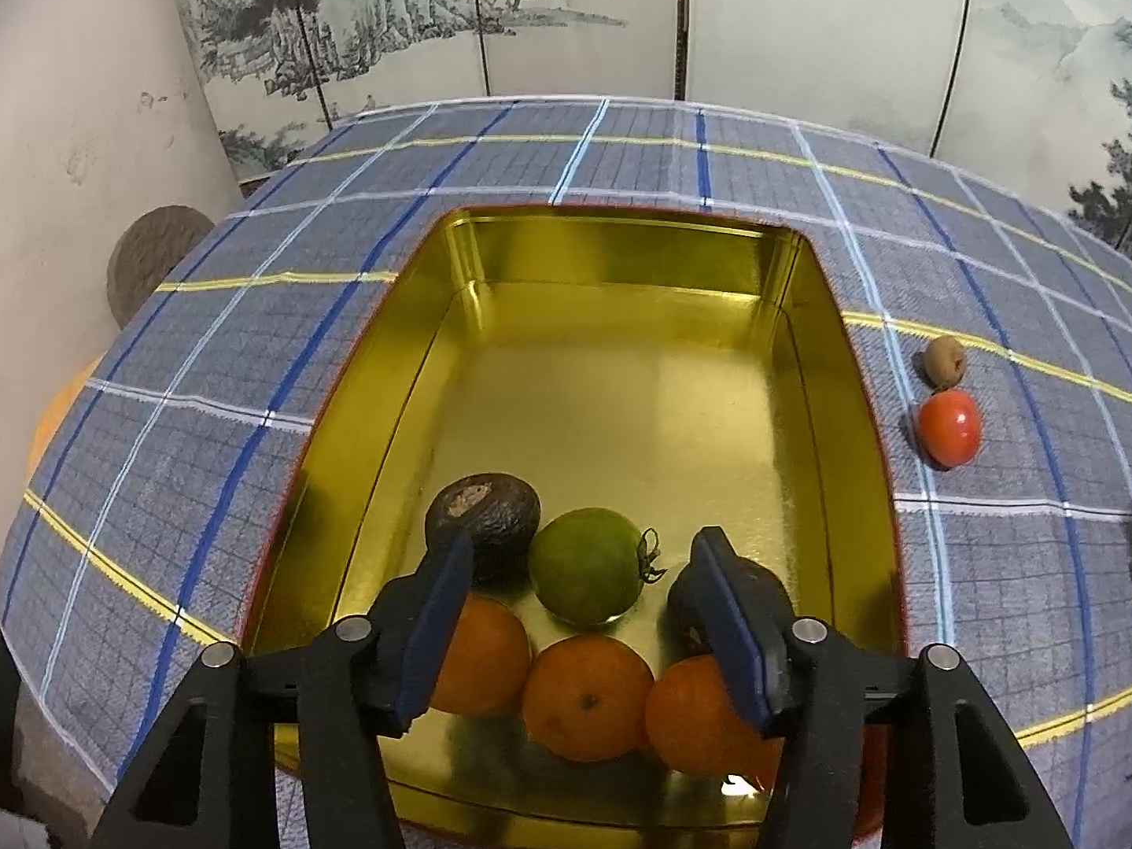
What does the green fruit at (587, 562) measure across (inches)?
1.4
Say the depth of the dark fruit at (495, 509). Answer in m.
0.145
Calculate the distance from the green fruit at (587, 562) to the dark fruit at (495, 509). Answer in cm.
3.4
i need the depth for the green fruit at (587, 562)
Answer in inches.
5.0
